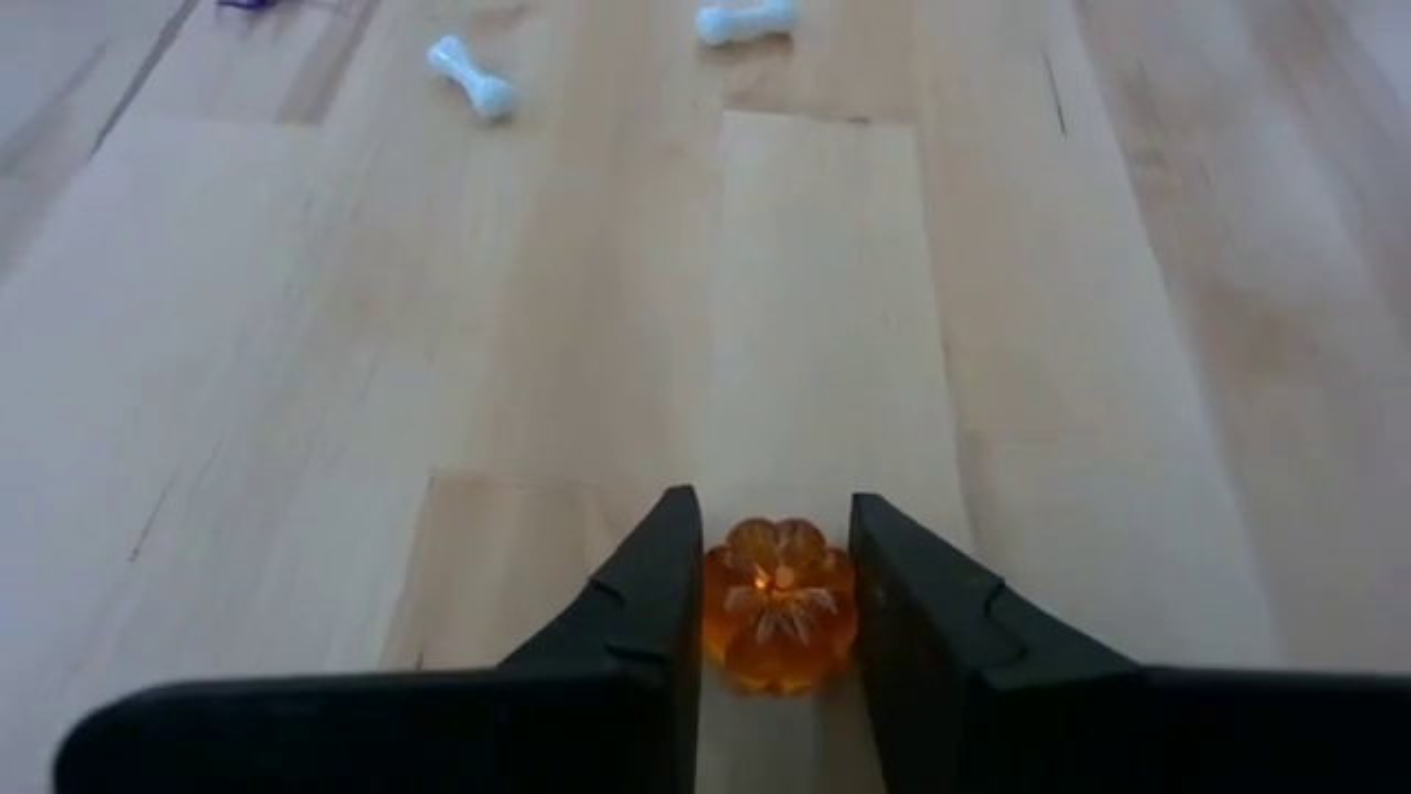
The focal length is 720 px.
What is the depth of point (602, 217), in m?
0.14
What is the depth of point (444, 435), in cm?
11.7
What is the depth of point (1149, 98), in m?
0.17
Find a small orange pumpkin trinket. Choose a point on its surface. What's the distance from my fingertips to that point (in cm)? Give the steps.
Where the fingertips would meet: at (778, 528), depth ≈ 11.0 cm
Small orange pumpkin trinket: at (777, 614), depth ≈ 9.4 cm
Ahead = object depth - fingertip depth = 9.4 - 11.0 = -1.6 cm
Right of the fingertips ≈ -0.2 cm
Down from the fingertips ≈ 0.9 cm
Total distance = sqrt(ahead^2 + right^2 + down^2) = sqrt((-1.6)^2 + (-0.2)^2 + 0.9^2) = 1.8 cm
